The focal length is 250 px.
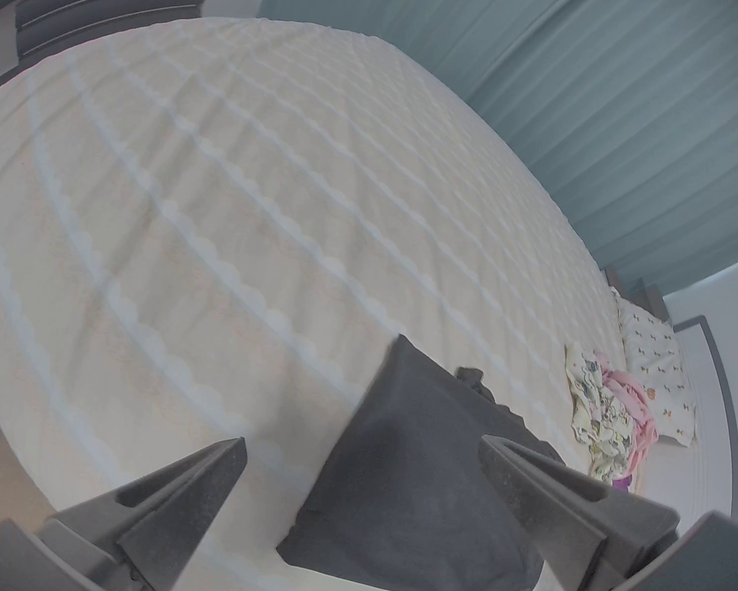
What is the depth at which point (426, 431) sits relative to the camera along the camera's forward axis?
187 mm

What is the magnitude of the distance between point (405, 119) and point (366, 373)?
1.709 ft

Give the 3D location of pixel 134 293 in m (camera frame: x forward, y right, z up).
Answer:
(0.142, -0.169, 0.005)

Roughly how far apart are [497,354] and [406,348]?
0.164 meters

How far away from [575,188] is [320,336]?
1602mm

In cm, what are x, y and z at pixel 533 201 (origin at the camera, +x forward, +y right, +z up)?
(72.2, 53.0, 31.2)

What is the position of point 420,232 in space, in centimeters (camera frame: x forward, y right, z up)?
(32.4, 6.6, 8.2)

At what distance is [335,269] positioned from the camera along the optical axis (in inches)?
9.31

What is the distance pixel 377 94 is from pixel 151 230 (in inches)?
20.96

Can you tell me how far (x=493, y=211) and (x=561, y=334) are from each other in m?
0.285

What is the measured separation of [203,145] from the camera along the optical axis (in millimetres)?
220

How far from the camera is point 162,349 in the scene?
0.139 meters

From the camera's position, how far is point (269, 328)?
18.4 cm

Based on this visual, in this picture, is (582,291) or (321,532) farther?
(582,291)

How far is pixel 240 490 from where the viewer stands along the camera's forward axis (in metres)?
0.125

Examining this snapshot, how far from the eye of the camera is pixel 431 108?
61.1cm

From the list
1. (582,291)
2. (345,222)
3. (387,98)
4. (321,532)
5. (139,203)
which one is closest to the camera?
(321,532)

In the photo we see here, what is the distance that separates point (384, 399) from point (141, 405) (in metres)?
0.173

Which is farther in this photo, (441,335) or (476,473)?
(441,335)

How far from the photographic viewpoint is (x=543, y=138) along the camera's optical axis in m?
1.060

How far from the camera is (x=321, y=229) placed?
0.248m

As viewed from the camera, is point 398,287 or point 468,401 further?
point 398,287

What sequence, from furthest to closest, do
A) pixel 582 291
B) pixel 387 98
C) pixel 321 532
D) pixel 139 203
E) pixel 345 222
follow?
pixel 582 291, pixel 387 98, pixel 345 222, pixel 139 203, pixel 321 532
